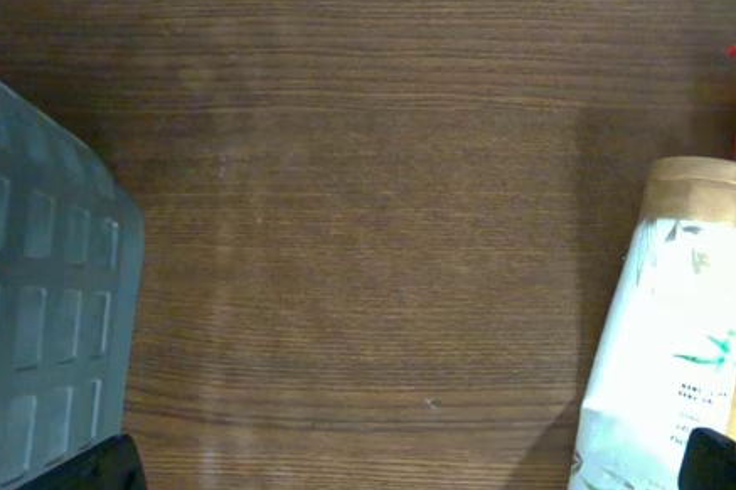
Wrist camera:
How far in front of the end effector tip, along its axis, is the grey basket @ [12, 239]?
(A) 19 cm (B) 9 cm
(B) 9 cm
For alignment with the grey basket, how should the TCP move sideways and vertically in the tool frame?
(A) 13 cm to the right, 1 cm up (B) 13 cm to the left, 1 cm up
(B) 13 cm to the left, 1 cm up
